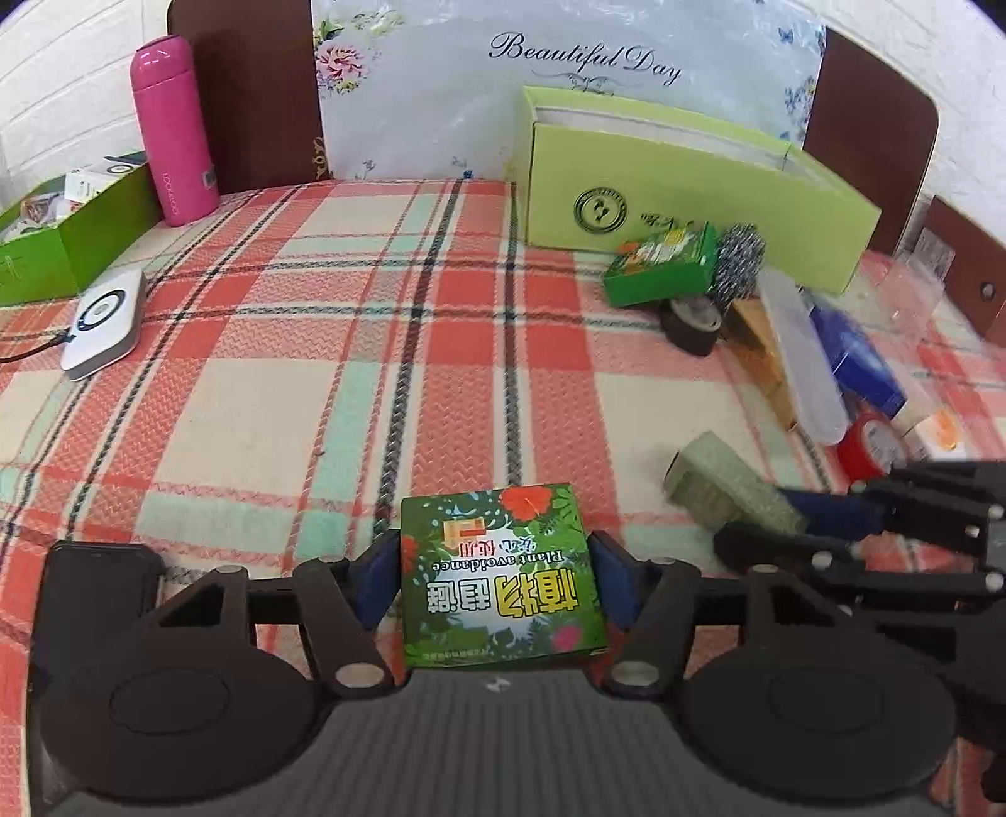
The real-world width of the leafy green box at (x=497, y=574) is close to 57mm.
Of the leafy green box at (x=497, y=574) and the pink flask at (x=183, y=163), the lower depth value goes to the leafy green box.
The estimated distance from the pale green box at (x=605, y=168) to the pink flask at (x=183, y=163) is 370mm.
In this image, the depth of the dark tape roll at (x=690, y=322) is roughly 230mm.
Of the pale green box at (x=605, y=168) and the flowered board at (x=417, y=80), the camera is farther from the flowered board.
